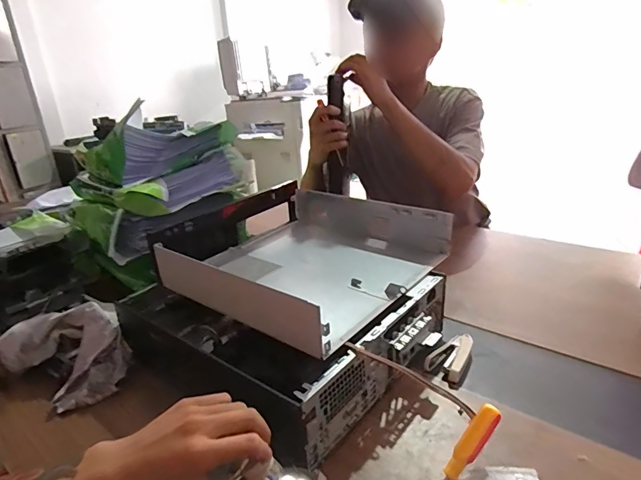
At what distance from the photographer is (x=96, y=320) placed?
64.0 cm

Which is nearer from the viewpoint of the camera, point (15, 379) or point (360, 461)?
point (360, 461)

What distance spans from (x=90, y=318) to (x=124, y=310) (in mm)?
61

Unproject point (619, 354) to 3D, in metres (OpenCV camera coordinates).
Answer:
(0.449, 0.173, 0.656)

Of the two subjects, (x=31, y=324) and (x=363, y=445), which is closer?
(x=363, y=445)

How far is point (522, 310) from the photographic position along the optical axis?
75.0cm

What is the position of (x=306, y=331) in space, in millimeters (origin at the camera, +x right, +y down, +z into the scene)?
(-17, 101, 463)

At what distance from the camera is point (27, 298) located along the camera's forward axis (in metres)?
0.746

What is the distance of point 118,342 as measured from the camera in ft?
2.105

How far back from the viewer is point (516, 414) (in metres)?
0.508

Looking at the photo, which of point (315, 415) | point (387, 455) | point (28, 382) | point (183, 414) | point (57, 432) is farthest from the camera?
point (28, 382)

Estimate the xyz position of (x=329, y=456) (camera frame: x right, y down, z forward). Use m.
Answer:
(0.009, 0.241, 0.465)

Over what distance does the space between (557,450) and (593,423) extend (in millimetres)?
69

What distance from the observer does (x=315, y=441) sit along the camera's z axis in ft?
1.436

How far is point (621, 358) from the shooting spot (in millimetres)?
650

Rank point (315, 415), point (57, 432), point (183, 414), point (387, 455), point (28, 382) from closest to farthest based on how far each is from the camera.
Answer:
point (183, 414), point (315, 415), point (387, 455), point (57, 432), point (28, 382)

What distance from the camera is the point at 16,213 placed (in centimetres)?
104.9

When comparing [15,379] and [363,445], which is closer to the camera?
[363,445]

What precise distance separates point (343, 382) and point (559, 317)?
46.2 centimetres

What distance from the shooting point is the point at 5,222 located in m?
0.992

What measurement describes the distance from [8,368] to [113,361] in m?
0.163

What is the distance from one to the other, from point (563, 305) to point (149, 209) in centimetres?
74.0

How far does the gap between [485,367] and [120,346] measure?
546 millimetres
